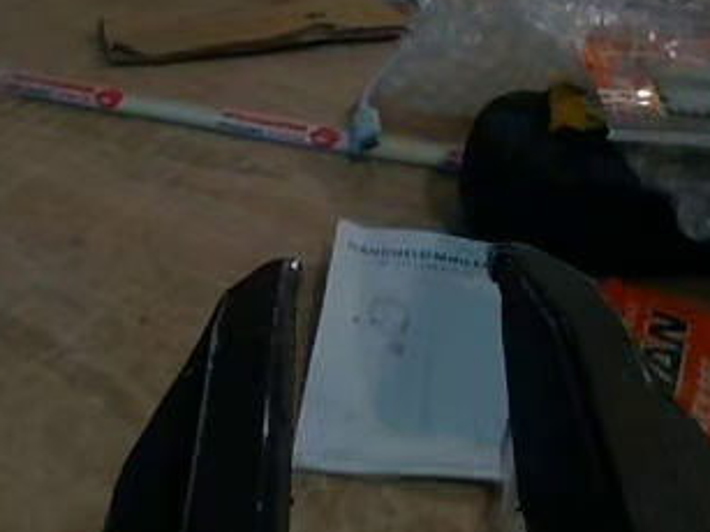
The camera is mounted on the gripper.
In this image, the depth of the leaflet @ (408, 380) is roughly 9.5 inches.
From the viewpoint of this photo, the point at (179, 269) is 11.0 inches away.
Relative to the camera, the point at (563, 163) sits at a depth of 10.9 inches.
